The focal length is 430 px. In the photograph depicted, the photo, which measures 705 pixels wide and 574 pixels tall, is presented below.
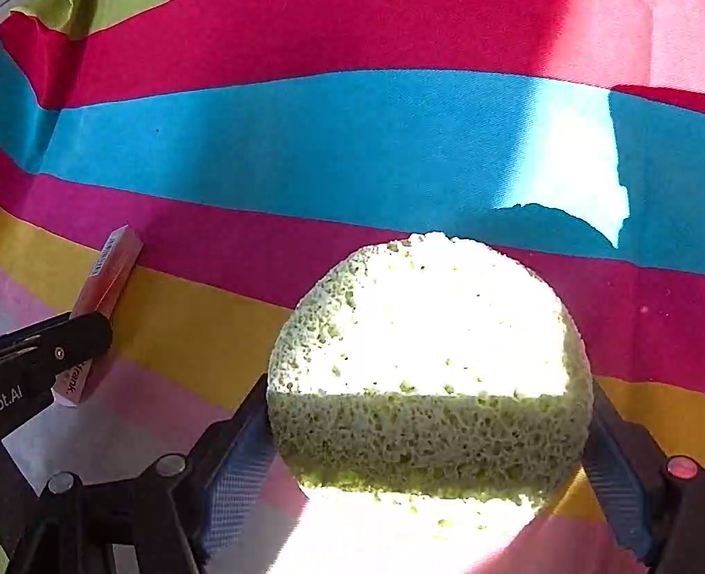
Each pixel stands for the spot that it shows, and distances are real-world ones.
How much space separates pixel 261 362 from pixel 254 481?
9.7 cm

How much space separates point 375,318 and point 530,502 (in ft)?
0.188

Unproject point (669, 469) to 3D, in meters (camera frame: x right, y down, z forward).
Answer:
(0.062, 0.039, 0.063)

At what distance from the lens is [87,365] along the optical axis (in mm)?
215

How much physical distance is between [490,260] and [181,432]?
6.32 inches

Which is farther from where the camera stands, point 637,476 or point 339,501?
point 339,501

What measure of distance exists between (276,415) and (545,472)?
6.7cm

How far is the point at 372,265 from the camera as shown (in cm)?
10.3

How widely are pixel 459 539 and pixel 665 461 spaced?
0.051m

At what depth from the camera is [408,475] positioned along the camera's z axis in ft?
0.294

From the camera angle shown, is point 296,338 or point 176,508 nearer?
point 176,508

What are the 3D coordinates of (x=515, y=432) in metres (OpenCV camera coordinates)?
(0.035, 0.033, 0.085)

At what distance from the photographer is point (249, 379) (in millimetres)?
187

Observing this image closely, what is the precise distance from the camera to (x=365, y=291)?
101 millimetres

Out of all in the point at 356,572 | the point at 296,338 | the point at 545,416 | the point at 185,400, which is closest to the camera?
the point at 545,416

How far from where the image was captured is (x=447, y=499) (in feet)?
0.285

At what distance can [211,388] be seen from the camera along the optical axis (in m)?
0.190

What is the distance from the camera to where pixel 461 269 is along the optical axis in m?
0.097

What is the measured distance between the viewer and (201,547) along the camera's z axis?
0.068m

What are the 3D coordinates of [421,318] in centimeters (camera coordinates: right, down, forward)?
(1.5, 0.7, 9.5)

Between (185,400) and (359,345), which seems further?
(185,400)

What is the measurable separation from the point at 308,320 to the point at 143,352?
6.14 inches

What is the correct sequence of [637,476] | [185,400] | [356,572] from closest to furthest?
1. [637,476]
2. [356,572]
3. [185,400]
